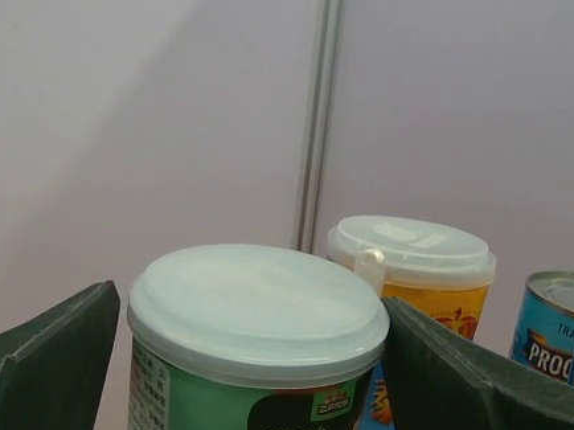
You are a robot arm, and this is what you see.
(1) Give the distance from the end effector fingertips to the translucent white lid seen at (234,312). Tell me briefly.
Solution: The translucent white lid seen at (234,312) is located 0.030m from the end effector's fingertips.
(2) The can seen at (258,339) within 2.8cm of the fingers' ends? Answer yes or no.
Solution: no
